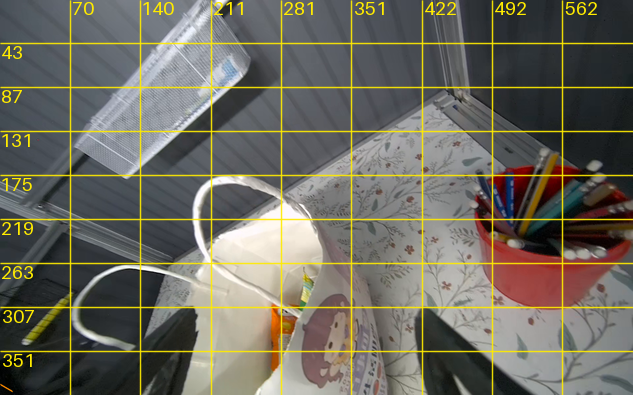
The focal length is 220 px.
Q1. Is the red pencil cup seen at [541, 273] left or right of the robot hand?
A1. right

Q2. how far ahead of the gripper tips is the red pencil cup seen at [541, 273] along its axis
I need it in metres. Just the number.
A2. 0.098

